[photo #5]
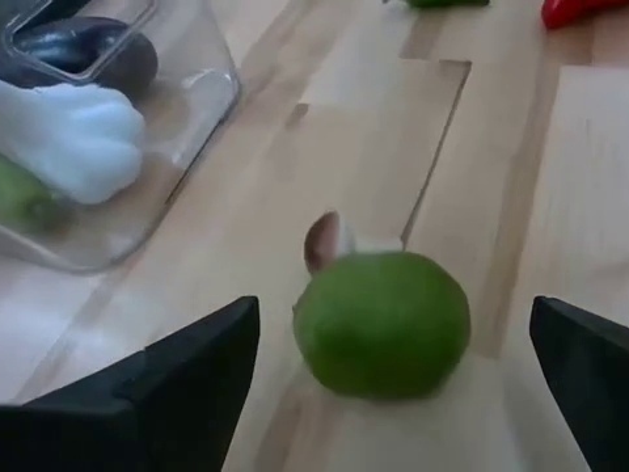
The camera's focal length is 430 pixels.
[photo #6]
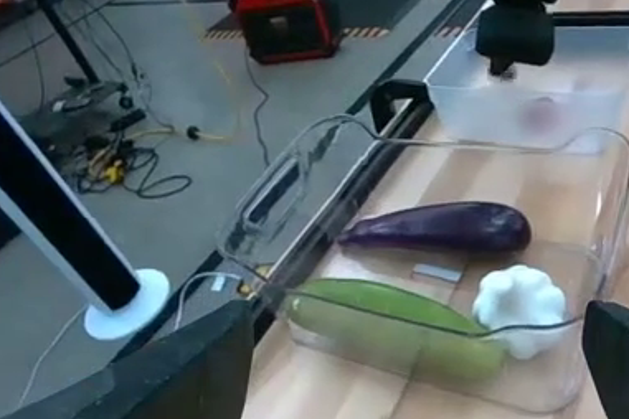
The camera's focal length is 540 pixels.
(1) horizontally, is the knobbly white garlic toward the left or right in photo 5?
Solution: Left.
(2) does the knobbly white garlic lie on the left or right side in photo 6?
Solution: Right.
